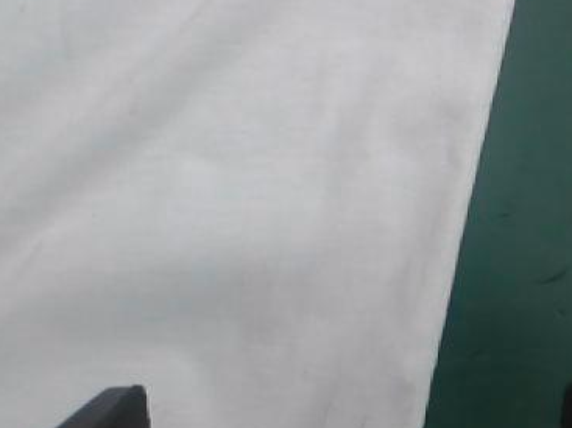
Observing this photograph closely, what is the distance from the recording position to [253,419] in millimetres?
233

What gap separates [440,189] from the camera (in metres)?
0.23

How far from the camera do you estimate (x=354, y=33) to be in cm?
23.0

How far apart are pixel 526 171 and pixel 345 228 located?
0.06m

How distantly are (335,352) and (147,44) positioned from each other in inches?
4.35

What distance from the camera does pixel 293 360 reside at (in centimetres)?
23.2

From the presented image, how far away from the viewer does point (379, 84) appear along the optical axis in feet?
0.75

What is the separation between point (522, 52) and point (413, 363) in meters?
0.10

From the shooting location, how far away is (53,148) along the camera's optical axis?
0.25 metres

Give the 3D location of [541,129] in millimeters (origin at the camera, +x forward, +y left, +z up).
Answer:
(223, -75, 25)

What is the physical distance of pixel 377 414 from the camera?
0.23m

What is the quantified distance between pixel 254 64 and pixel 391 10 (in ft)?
0.14

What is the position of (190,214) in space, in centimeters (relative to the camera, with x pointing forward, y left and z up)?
(23.9, 2.9, 0.0)

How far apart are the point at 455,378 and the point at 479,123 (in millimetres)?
76

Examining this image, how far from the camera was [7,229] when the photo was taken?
0.814 feet

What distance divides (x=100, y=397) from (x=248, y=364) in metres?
0.12

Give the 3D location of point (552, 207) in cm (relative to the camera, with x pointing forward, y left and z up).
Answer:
(22.1, -7.8, 0.2)

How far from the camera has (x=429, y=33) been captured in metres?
0.23
